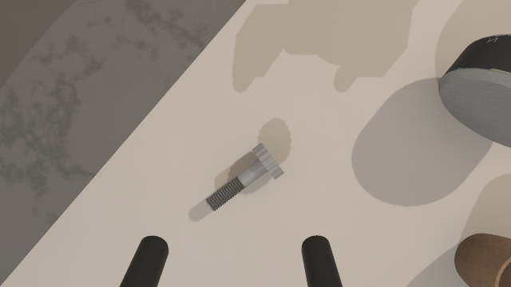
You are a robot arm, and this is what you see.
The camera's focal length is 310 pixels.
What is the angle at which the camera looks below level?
89°
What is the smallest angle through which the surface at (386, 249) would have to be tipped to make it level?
0°
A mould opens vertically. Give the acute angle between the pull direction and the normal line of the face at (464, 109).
90°
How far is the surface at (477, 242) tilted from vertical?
7°
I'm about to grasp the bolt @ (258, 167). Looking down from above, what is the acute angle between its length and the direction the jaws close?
37°
